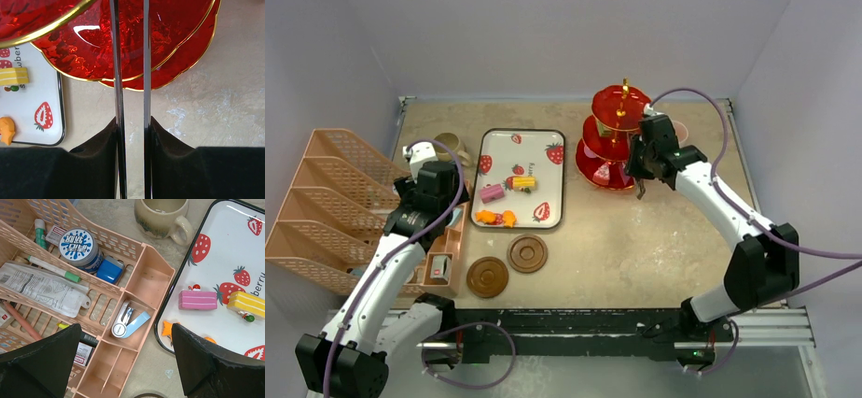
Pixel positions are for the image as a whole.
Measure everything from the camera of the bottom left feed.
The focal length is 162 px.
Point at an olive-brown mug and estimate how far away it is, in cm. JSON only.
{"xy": [159, 215], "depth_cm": 26.8}
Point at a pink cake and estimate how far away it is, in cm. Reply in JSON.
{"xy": [197, 299], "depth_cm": 29.9}
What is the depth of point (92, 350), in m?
0.301
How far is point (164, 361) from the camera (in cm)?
31.2
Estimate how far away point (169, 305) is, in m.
0.325
